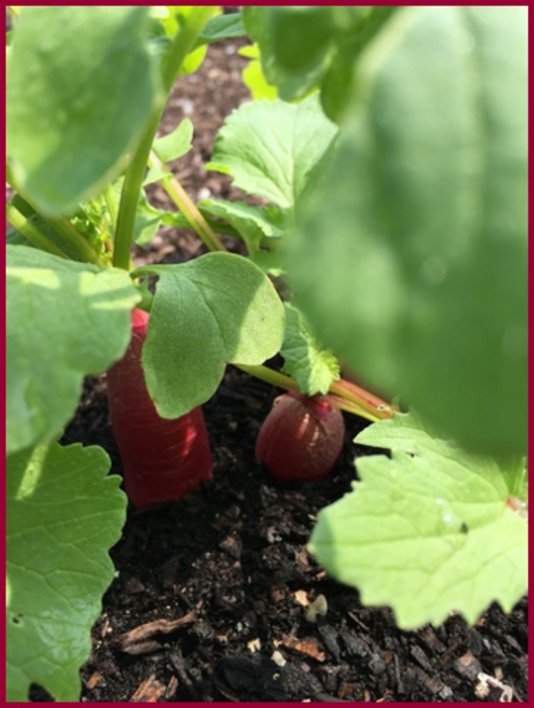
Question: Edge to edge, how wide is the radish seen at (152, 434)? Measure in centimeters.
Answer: 2.5

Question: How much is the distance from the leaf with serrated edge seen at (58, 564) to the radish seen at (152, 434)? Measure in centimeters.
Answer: 7.0

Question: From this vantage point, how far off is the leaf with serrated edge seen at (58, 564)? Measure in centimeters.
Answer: 30.4

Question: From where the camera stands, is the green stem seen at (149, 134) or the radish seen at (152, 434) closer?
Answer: green stem

